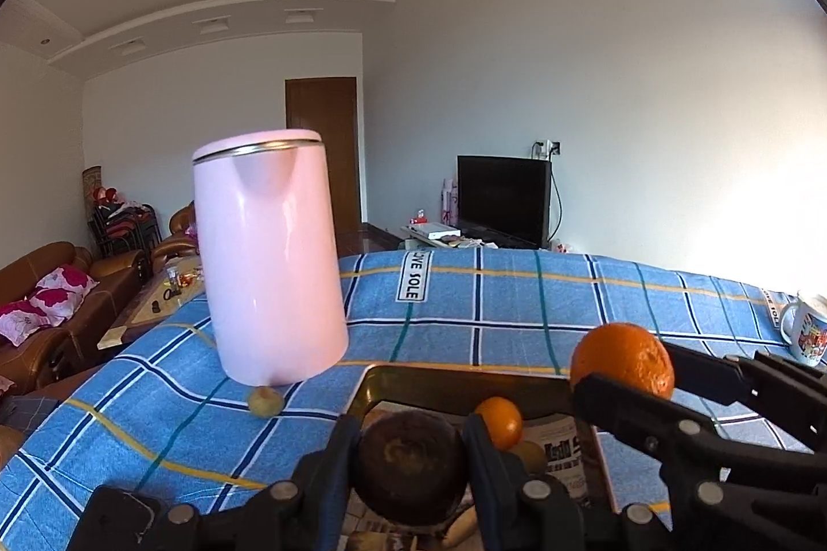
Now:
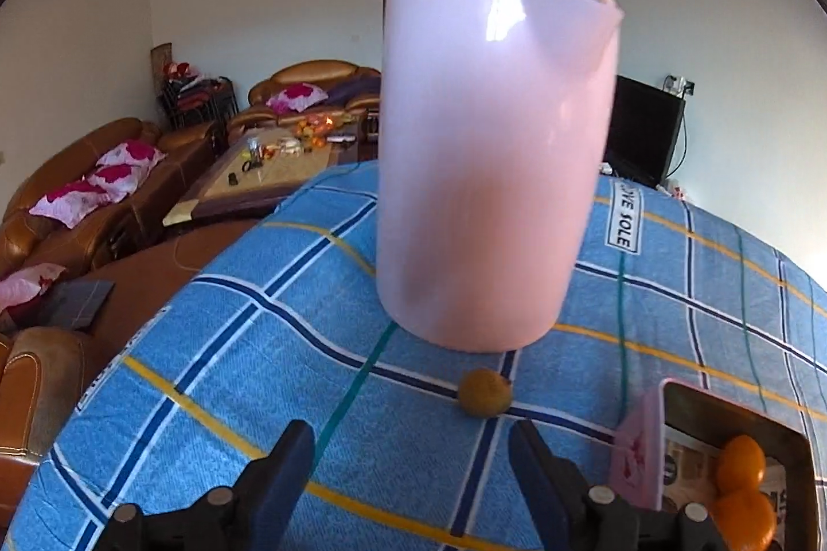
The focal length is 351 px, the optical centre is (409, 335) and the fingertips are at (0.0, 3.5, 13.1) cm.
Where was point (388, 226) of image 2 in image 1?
[211, 313]
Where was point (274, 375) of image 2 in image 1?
[150, 405]
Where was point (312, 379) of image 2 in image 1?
[172, 408]
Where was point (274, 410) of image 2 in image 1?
[148, 423]
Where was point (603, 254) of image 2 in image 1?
[393, 308]
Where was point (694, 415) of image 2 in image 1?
[406, 389]
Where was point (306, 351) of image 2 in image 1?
[171, 394]
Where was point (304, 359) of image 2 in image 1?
[169, 397]
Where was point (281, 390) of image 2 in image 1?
[153, 413]
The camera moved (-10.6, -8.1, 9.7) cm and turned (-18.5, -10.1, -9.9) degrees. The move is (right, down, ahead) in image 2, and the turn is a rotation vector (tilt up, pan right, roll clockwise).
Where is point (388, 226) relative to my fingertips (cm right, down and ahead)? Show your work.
Match in image 1: (211, 313)
Lens distortion: too large to triangulate
Estimated depth ~ 18.9 cm
Right of the camera ~ -1.2 cm
Down from the camera ~ -6.1 cm
Offset = (right, down, depth) - fingertips = (-1.2, -6.1, 18.9) - (0.0, 3.5, 13.1) = (-1.2, -9.6, 5.8) cm
Between the fingers? no
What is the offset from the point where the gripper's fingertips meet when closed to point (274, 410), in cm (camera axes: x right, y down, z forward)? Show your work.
Match in image 1: (148, 423)
Lens distortion: too large to triangulate
Estimated depth ~ 17.0 cm
Right of the camera ~ -7.0 cm
Down from the camera ~ 3.9 cm
Offset = (right, down, depth) - fingertips = (-7.0, 3.9, 17.0) - (0.0, 3.5, 13.1) = (-7.0, 0.4, 3.9) cm
Between the fingers? no
